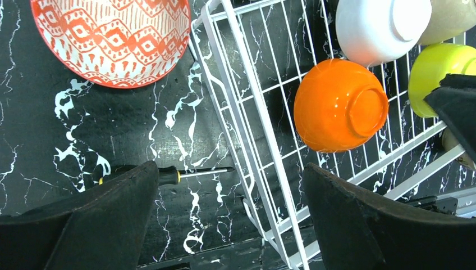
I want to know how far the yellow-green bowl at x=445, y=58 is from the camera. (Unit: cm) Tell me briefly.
32.1 cm, roughly.

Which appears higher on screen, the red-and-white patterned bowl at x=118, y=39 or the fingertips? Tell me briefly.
The red-and-white patterned bowl at x=118, y=39 is higher in the photo.

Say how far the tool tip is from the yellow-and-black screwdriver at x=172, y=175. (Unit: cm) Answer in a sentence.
That's about 15.1 cm.

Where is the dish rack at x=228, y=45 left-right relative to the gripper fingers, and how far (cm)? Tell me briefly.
Around 0.4 cm left.

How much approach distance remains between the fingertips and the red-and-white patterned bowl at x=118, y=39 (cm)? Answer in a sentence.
The red-and-white patterned bowl at x=118, y=39 is 14.5 cm ahead.

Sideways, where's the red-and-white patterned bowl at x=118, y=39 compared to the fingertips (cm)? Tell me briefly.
About 11.2 cm left.

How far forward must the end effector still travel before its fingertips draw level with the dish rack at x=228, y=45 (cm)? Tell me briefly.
Close to 18.8 cm.

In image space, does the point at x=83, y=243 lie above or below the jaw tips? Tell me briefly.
The point at x=83, y=243 appears below the jaw tips in the 2D image.

